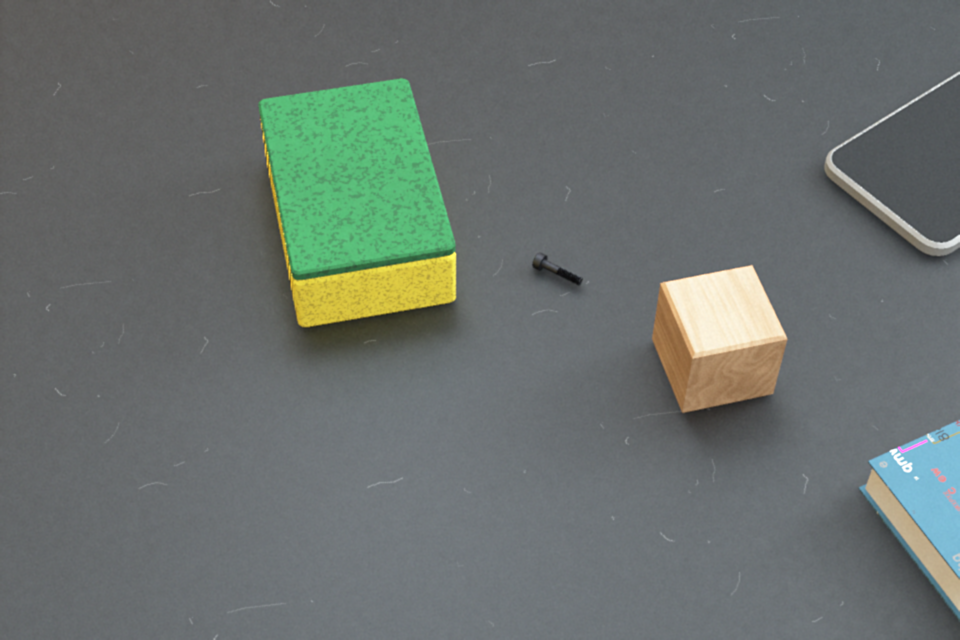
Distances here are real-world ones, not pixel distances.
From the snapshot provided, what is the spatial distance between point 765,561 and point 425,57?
31.6cm

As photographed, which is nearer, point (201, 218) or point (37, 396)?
point (37, 396)

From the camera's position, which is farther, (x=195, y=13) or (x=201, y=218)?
(x=195, y=13)

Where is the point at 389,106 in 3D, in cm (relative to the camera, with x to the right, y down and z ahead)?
(-4.1, -9.6, 69.8)

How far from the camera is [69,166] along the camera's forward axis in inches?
28.56

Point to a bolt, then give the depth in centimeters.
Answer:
[555, 269], 68.1 centimeters

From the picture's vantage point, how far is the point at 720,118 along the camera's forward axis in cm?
74.8

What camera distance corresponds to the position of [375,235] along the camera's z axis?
2.131 feet

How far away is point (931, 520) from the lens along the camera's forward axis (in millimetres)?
585

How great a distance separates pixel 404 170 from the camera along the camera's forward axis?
67.3 centimetres

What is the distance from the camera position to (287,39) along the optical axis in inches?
30.78

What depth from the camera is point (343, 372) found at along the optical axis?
2.138 feet

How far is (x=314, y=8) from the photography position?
79.7 centimetres

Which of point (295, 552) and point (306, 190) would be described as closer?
point (295, 552)

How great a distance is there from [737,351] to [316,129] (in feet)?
0.698

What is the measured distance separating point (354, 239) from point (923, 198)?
0.855 feet

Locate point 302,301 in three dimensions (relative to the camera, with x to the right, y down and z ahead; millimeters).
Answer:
(-74, -8, 651)

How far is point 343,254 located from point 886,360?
0.233 metres
